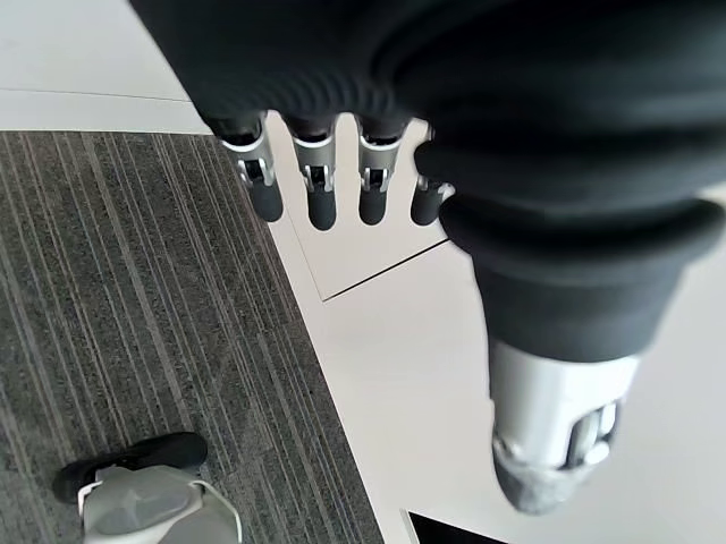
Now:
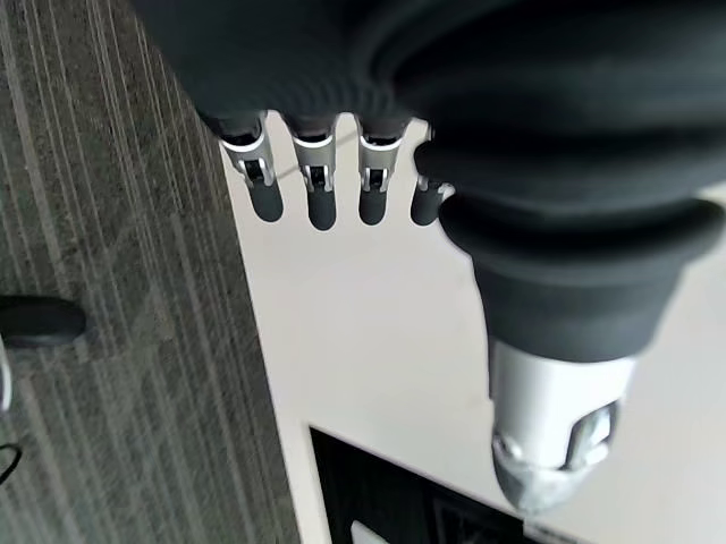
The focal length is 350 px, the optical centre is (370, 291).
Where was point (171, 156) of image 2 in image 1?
[250, 287]
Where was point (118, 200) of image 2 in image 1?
[217, 334]
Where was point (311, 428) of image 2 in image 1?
[411, 515]
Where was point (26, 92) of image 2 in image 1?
[139, 268]
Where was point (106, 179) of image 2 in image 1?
[205, 321]
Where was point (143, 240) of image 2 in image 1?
[239, 364]
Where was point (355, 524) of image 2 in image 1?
out of view
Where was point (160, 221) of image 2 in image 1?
[250, 344]
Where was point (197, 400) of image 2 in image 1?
[302, 501]
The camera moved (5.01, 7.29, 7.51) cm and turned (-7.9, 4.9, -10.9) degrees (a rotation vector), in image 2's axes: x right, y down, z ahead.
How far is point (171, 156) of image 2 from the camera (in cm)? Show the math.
In image 1: (250, 287)
Lens distortion: small
With the camera's turn undone = (250, 287) rotated by (7.9, -4.9, 10.9) degrees = (221, 211)
Shift in y = 211 - 156 = 55 px
Pixels from centre = 211 - 291 = -80 px
Depth = (focal length * move down - pixels from centre * move ahead) / shift = (350 * 7.29 - (-80) * 7.51) / 55 = (2551.5 - (-600.8)) / 55 = 3152.3 / 55 = 57.3 cm
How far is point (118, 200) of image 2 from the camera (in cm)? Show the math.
In image 1: (217, 334)
Lens distortion: small
With the camera's turn undone = (217, 334) rotated by (7.9, -4.9, 10.9) degrees = (179, 253)
Shift in x = 179 - 118 = 61 px
Pixels from centre = 179 - 370 = -191 px
Depth = (focal length * move right - pixels from centre * move ahead) / shift = (350 * 5.01 - (-191) * 7.51) / 61 = (1753.5 - (-1434.41)) / 61 = 3187.91 / 61 = 52.3 cm
